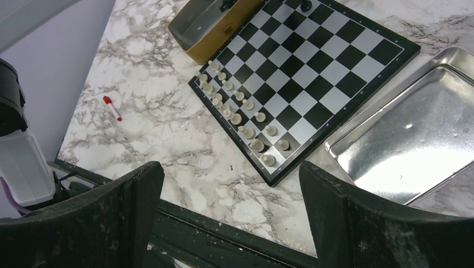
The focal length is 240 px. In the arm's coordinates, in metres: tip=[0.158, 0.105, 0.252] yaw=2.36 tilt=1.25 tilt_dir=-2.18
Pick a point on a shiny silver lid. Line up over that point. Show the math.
Shiny silver lid: at (413, 139)
Where the gripper would land: (312, 196)
Error right in the picture ≈ 0.136 m
Error up in the picture ≈ 0.063 m
Picture right, in the arm's axes = (cos(yaw), sin(yaw)) = (cos(2.36), sin(2.36)) = (-0.710, 0.704)
Picture up, in the arm's axes = (-sin(yaw), cos(yaw)) = (-0.704, -0.710)
Move = error right * picture right + error up * picture up = 0.136 * (-0.710, 0.704) + 0.063 * (-0.704, -0.710) = (-0.141, 0.051) m
Goal = tip + move = (0.158, 0.105) + (-0.141, 0.051) = (0.017, 0.156) m
Distance to move = sqrt((-0.141)^2 + 0.051^2) = 0.150 m
Lined up already (within 0.02 m)? 0.150 >= 0.02, so no
